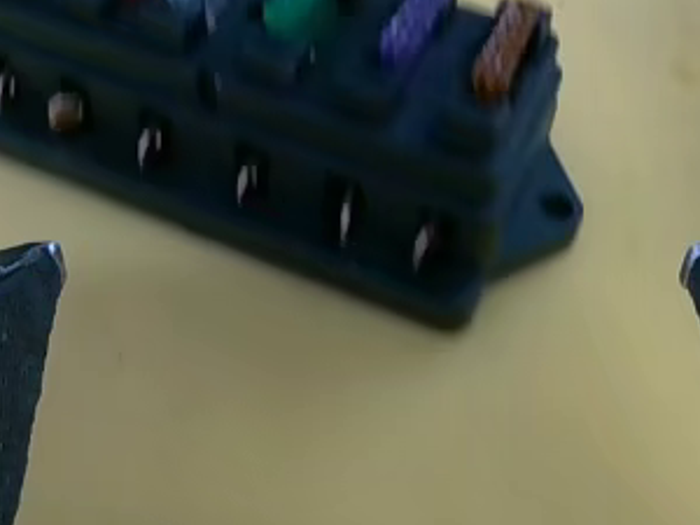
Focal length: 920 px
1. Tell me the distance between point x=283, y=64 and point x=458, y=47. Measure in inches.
1.1 inches
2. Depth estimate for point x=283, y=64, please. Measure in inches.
Maybe 5.2 inches.
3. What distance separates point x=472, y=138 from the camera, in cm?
Approximately 12.8 centimeters.
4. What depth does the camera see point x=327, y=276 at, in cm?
Roughly 14.8 centimeters from the viewpoint.
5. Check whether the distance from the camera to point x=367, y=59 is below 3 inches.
Nope.
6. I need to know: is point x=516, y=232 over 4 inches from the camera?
Yep.
